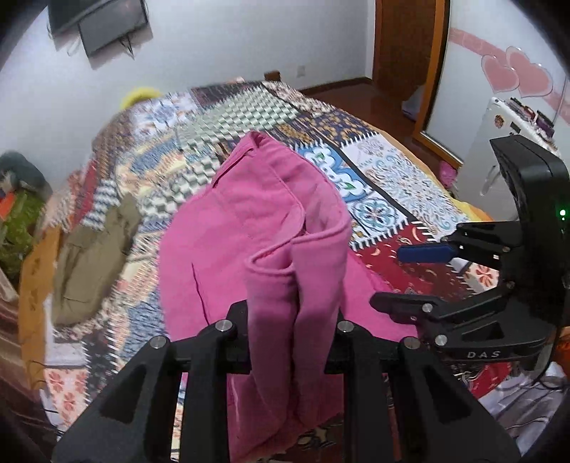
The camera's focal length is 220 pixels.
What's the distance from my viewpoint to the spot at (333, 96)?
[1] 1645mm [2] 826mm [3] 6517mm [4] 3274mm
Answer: [1]
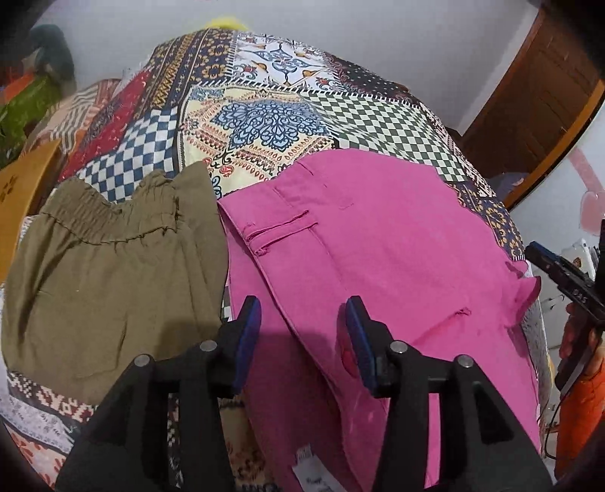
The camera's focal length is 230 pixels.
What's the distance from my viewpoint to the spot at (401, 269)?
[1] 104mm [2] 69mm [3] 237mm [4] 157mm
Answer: [4]
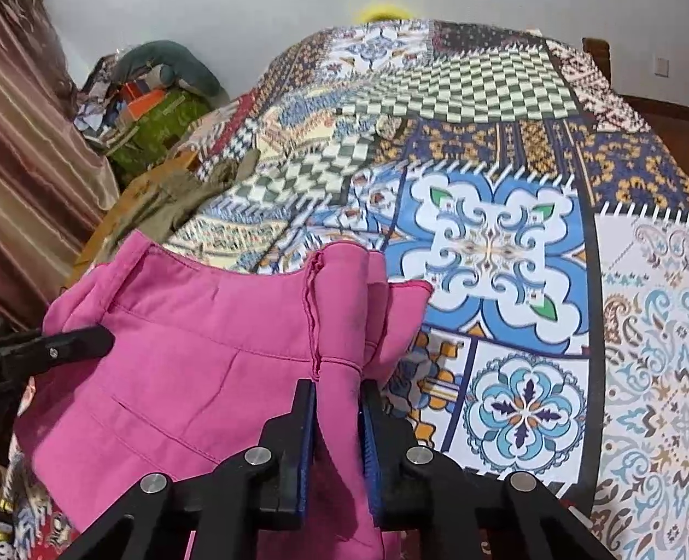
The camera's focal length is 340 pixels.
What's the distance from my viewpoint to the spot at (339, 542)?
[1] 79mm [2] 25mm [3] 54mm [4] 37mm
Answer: [1]
